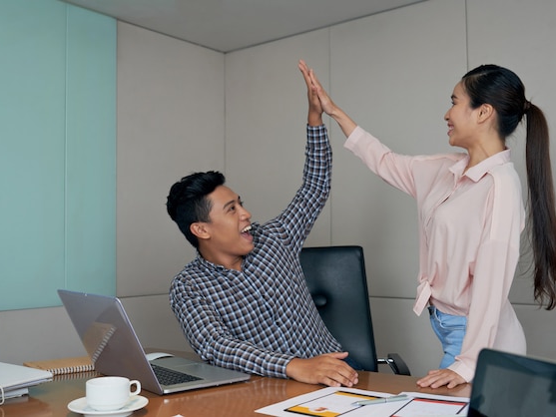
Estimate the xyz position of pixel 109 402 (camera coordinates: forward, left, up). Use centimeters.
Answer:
(150, 40, -46)

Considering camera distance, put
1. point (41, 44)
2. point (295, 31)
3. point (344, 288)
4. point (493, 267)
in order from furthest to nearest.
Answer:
1. point (295, 31)
2. point (41, 44)
3. point (344, 288)
4. point (493, 267)

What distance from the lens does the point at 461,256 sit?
7.01 ft

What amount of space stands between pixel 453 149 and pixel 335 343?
1.33m

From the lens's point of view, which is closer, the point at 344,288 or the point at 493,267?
the point at 493,267

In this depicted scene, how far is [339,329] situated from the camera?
2.74 m

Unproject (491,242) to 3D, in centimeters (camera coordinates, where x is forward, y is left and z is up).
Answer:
(200, -68, -11)

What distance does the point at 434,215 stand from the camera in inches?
88.3

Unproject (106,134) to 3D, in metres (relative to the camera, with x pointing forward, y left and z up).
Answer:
(3.66, 1.00, 0.43)

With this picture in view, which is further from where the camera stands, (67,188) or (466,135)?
(67,188)

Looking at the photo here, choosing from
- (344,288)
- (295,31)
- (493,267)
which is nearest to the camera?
(493,267)

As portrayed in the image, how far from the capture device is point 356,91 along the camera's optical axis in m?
3.78

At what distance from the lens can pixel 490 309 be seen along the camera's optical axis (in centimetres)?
195

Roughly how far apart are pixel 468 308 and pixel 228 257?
97 cm

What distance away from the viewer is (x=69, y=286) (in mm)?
3443

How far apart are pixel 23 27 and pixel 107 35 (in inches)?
20.7

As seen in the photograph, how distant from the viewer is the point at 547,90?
9.88 feet

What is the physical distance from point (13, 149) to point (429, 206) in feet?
6.93

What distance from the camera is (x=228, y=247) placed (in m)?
2.53

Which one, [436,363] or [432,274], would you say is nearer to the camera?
[432,274]

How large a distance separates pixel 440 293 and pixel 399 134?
5.05ft

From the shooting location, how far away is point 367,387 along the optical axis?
178 centimetres

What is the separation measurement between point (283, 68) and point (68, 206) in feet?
5.42
